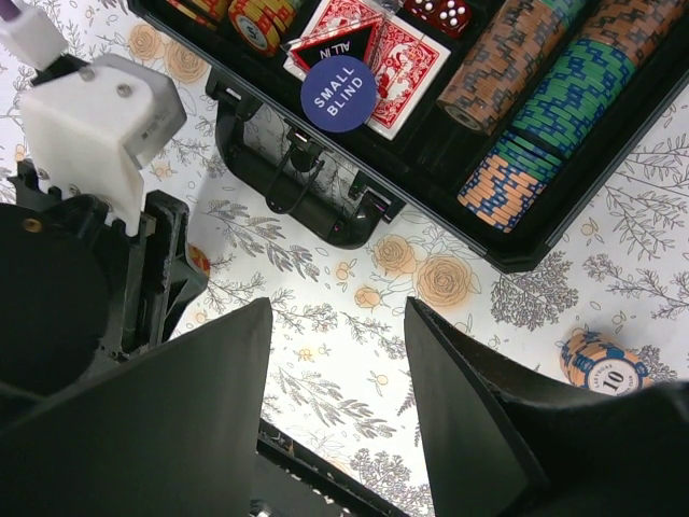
### Does a 3 centimetres opening suffice to grasp the blue round button at pixel (338, 88) across its width? Format: JSON
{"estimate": false}

### Give me the direct distance from the red die at pixel (453, 18) to the blue round button at pixel (338, 88). [cm] Format: JSON
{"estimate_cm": 8}

### How much distance separates the camera from the blue round button at pixel (338, 88)? [cm] Format: JSON
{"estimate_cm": 26}

### At what distance from the camera does the red die at pixel (453, 18) appear? [cm] Format: JSON
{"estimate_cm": 26}

